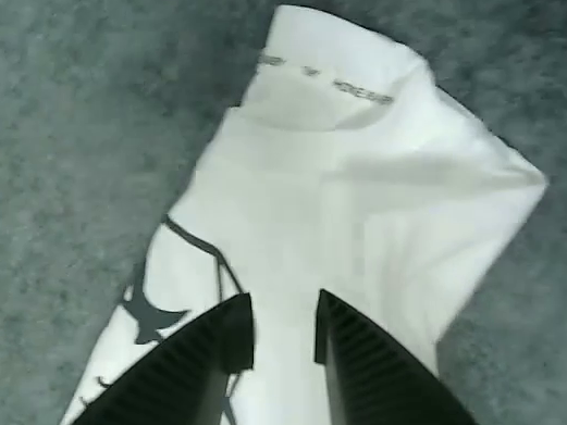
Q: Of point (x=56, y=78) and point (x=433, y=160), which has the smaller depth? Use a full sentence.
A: From the camera's viewpoint, the closer of point (x=56, y=78) and point (x=433, y=160) is point (x=433, y=160).
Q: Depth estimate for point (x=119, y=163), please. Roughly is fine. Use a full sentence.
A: From the lens, point (x=119, y=163) is about 25cm away.
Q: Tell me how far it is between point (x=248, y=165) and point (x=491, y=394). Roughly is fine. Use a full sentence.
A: distance from point (x=248, y=165) to point (x=491, y=394) is roughly 15cm
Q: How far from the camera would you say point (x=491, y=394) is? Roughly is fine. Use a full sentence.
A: The estimated depth of point (x=491, y=394) from the camera is 22cm.
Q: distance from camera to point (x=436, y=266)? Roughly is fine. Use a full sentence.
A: In this image, the depth of point (x=436, y=266) is roughly 22cm.
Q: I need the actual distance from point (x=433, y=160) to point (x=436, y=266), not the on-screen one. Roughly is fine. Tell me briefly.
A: Straight-line distance, point (x=433, y=160) to point (x=436, y=266): 5cm.
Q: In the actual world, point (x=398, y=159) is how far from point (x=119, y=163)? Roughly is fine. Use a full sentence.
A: A string stretched from point (x=398, y=159) to point (x=119, y=163) would measure 14cm.
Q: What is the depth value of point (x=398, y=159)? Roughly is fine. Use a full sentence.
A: Point (x=398, y=159) lies at roughly 22cm from the camera.
